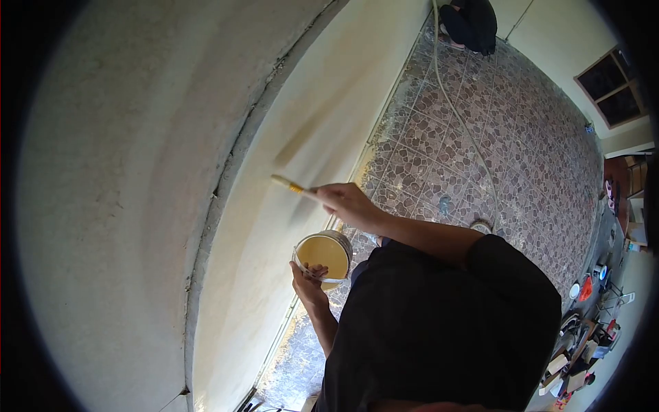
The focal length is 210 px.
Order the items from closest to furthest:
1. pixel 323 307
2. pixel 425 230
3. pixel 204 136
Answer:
pixel 204 136, pixel 425 230, pixel 323 307

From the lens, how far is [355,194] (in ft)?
1.23

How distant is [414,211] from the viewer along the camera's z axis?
1372mm

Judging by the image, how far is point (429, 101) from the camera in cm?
132.7

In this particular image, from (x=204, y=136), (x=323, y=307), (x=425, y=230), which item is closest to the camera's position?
(x=204, y=136)

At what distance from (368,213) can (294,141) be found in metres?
0.23

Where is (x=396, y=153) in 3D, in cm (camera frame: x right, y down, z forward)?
(39.9, -36.1, 138.1)

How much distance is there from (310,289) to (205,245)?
0.786 ft

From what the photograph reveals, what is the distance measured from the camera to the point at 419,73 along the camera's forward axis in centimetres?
133.1

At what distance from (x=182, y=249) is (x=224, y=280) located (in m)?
0.15

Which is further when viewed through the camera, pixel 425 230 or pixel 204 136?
pixel 425 230

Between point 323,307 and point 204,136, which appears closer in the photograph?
point 204,136

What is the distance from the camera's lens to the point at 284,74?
12.16 inches

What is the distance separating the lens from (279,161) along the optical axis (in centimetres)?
42.9

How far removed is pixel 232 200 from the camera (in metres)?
0.33

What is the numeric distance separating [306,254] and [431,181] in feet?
3.17

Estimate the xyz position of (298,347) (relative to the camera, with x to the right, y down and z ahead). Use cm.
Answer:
(-34.9, 124.0, 153.3)

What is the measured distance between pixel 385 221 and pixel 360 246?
1.10 m

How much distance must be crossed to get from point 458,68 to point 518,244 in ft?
4.96

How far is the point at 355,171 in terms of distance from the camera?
1393 millimetres

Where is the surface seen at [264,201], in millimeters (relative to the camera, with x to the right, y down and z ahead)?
(-164, -12, 452)

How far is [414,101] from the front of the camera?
4.419 feet
